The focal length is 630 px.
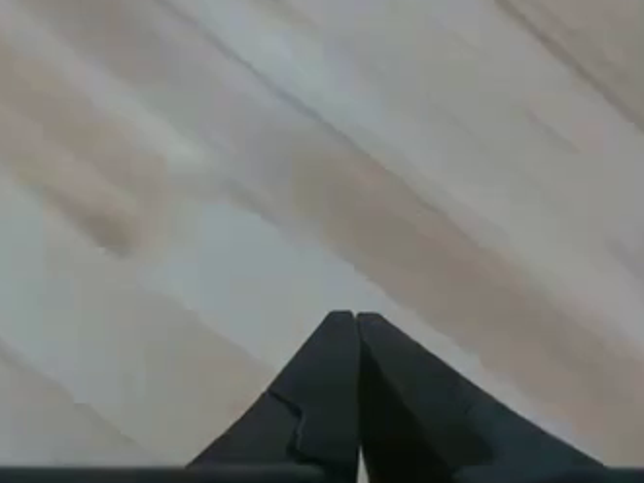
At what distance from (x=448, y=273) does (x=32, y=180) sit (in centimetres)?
14.3

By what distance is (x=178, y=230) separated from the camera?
207 millimetres

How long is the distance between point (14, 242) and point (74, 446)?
0.068 meters

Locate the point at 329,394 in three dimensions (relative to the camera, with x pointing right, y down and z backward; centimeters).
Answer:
(0.1, 1.8, -7.4)

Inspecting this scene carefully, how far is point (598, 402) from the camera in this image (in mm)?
228

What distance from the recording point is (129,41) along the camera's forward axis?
21.0 centimetres

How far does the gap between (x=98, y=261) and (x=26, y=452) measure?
63 mm

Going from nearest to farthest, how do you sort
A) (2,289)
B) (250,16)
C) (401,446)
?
1. (401,446)
2. (2,289)
3. (250,16)

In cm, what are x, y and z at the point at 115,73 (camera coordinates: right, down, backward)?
(-7.0, -5.7, -20.8)

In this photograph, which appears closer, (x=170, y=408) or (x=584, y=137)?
(x=170, y=408)

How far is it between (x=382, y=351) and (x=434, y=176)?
0.145 meters

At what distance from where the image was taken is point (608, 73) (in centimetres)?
24.1

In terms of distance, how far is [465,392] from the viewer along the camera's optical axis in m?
0.077

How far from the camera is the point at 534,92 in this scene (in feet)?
0.769

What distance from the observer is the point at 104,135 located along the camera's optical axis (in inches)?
8.10

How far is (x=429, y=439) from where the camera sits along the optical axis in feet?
0.215

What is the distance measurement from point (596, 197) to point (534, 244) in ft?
0.100

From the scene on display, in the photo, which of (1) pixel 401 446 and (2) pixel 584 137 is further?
(2) pixel 584 137

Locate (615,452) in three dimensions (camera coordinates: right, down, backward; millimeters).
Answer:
(103, 74, -228)

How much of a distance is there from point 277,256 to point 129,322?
53mm

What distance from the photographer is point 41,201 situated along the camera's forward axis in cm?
20.0

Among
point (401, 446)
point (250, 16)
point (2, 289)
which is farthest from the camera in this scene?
point (250, 16)

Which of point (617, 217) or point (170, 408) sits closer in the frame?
point (170, 408)
